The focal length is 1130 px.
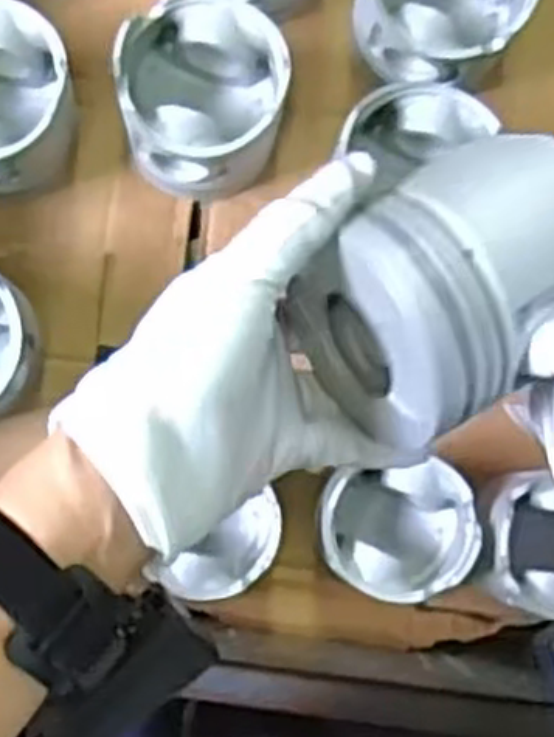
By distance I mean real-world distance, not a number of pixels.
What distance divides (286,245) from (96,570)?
0.410ft

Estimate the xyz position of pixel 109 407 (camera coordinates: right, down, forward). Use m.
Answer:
(-0.053, 0.012, 0.358)

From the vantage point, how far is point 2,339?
598mm

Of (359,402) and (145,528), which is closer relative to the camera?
(145,528)

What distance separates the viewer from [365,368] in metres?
0.446

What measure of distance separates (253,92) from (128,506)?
36.9 centimetres

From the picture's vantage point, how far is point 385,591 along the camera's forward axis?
2.258 ft

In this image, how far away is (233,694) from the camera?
22.36 inches

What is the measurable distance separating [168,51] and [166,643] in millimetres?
383

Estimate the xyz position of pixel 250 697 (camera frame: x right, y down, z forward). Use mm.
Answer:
(-13, 168, 570)

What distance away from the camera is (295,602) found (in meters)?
0.747

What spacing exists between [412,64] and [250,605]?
0.356 m

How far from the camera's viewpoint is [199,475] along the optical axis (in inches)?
14.64

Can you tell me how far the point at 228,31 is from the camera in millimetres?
626

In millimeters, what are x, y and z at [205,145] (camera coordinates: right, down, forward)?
(-39, -120, 618)

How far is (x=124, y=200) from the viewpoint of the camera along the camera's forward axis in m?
0.684

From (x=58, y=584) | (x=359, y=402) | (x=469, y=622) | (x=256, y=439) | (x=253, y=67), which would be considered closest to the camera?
(x=58, y=584)

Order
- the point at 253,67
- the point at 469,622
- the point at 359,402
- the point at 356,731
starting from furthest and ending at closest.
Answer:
1. the point at 469,622
2. the point at 253,67
3. the point at 356,731
4. the point at 359,402

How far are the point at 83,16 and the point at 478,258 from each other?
0.401 m

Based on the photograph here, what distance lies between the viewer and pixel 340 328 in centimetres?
44.5

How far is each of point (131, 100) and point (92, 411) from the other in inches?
11.83

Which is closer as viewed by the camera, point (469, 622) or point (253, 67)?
point (253, 67)

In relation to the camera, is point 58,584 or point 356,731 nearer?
point 58,584
